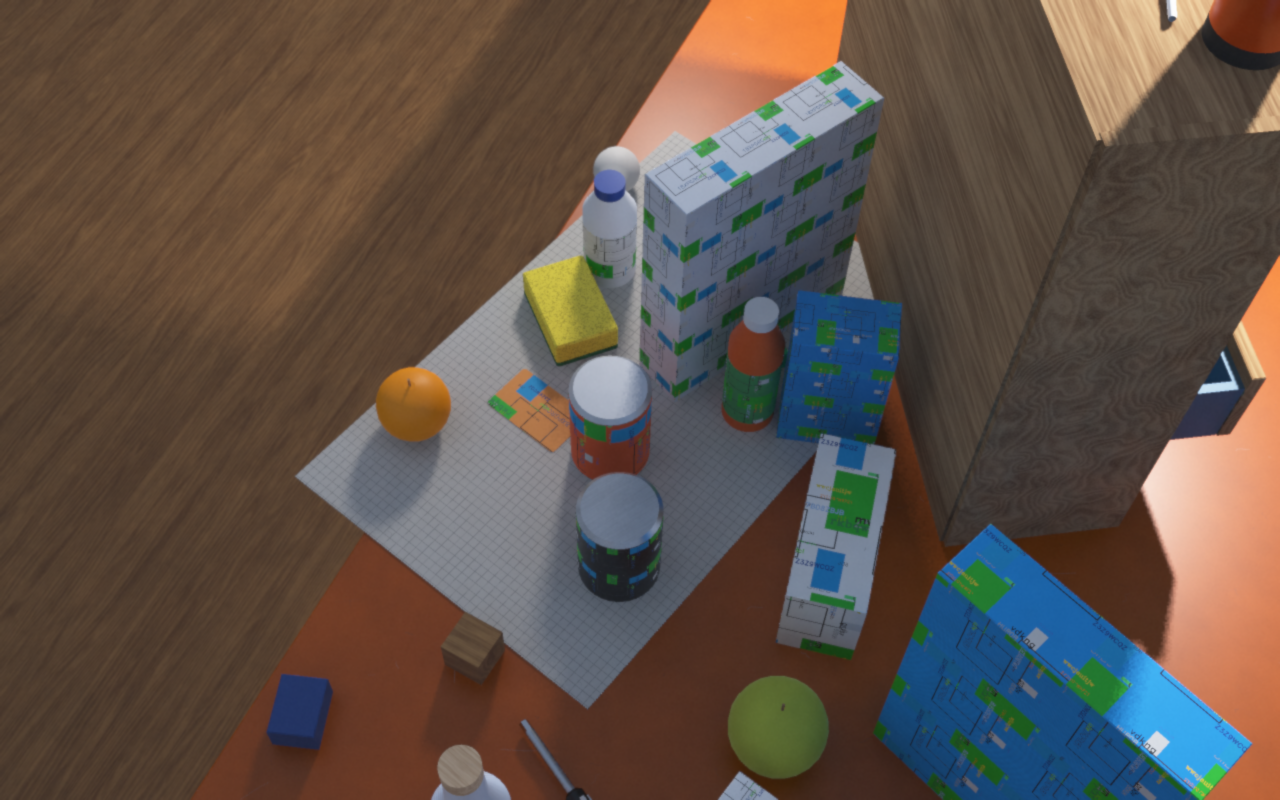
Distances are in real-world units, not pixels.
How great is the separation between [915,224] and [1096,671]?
49.7 centimetres

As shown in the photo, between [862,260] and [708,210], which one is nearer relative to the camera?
[708,210]

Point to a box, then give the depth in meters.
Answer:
(837,547), 1.264 meters

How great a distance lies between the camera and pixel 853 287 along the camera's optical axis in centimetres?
153.3

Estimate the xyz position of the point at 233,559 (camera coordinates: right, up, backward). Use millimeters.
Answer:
(-597, -234, -2215)

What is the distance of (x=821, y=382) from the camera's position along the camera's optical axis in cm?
134.5

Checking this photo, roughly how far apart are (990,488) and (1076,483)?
0.079 metres

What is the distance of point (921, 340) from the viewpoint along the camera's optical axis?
136.8 centimetres

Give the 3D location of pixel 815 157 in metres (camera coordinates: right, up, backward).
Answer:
(0.150, 0.208, -1.290)

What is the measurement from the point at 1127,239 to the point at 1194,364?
0.197 meters

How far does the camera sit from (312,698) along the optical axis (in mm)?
1254

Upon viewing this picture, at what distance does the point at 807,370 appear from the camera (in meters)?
1.333

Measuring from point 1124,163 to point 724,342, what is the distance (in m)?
0.542

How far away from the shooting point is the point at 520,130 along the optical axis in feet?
8.817

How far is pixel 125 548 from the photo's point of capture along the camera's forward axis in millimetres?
2222

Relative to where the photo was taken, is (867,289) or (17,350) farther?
(17,350)

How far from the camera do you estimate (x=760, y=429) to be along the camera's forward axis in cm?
143.8

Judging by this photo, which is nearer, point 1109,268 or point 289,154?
point 1109,268
